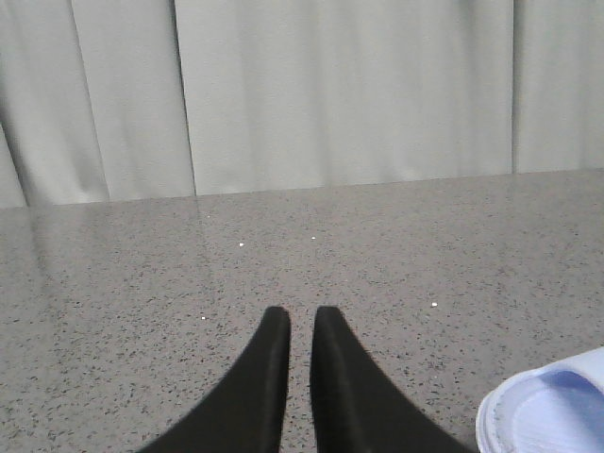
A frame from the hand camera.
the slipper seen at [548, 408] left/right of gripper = Right.
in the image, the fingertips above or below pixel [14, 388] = Above.
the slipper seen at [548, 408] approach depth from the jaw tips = 6.4 cm.
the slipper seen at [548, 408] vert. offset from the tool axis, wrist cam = Down 8.3 cm.
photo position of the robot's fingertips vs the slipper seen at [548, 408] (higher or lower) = Higher.
